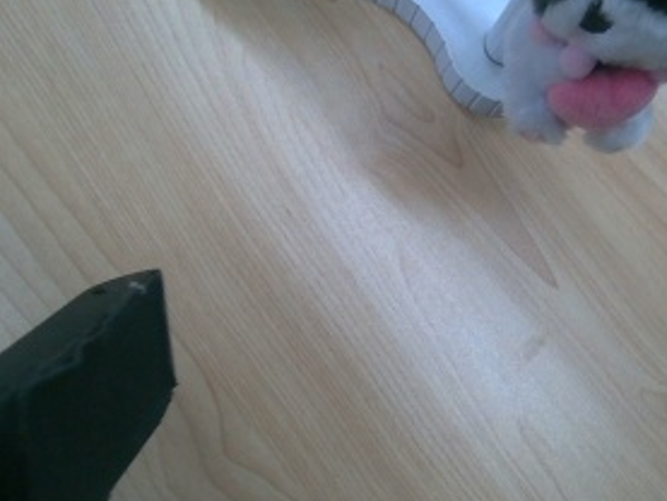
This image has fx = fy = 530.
For horizontal centring in the image, the plush toy has to move to the left.
To reach the horizontal middle of the picture, the pink heart must slide left.
